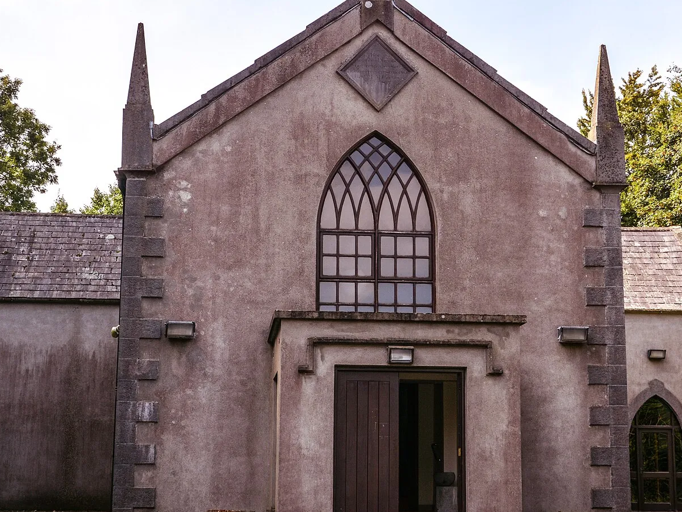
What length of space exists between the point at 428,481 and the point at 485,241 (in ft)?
15.6

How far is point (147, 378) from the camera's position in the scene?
15306 mm

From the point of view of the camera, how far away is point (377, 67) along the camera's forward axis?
16491mm

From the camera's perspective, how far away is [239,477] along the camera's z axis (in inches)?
596

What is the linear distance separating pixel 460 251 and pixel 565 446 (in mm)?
3432

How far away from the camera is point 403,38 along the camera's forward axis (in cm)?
1659

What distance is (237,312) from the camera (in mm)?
15604

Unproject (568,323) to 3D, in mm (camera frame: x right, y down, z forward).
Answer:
(3612, 1064, 15871)

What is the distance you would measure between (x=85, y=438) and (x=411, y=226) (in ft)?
33.9

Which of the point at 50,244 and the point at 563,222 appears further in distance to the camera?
the point at 50,244

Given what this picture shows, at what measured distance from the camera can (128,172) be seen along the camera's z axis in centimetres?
1583

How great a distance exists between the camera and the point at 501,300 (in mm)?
15904

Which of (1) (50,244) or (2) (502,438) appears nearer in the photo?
(2) (502,438)

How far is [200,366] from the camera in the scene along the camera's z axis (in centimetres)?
1542

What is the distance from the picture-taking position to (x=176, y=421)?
50.0 feet

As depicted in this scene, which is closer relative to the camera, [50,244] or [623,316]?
[623,316]

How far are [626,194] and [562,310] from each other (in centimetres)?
2384

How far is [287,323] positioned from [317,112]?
12.9 feet

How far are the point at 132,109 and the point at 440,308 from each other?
579 cm

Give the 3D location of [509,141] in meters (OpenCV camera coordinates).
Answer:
(2.78, -1.88, 16.42)

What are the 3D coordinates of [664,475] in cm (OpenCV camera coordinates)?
(714, 483, 2204)
